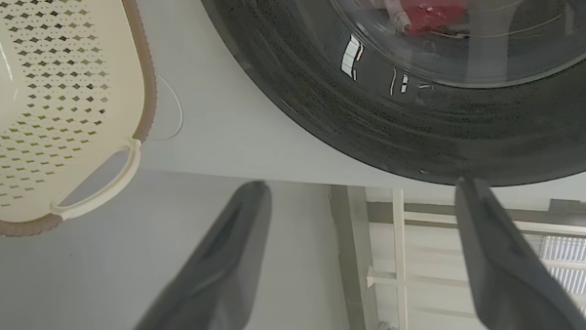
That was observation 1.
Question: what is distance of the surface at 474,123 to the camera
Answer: 45.1 centimetres

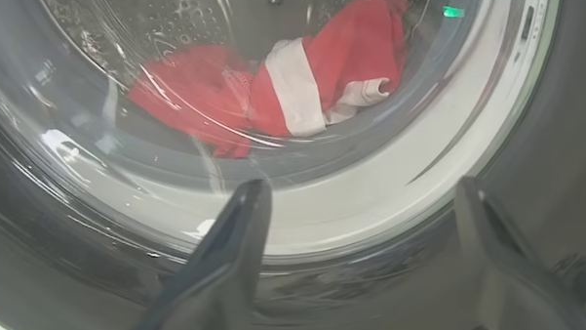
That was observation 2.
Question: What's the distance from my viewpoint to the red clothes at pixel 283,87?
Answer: 40.9 centimetres

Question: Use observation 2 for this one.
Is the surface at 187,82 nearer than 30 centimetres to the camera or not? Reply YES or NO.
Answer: NO

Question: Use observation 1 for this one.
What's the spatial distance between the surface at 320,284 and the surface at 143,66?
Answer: 135.0 centimetres

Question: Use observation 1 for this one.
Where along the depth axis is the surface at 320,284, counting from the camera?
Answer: 173.9 centimetres

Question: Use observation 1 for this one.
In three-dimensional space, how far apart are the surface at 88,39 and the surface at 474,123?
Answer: 40.9 centimetres

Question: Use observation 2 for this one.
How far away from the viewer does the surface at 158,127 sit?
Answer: 38.7 centimetres

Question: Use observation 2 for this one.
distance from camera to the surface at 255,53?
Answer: 40.7 centimetres

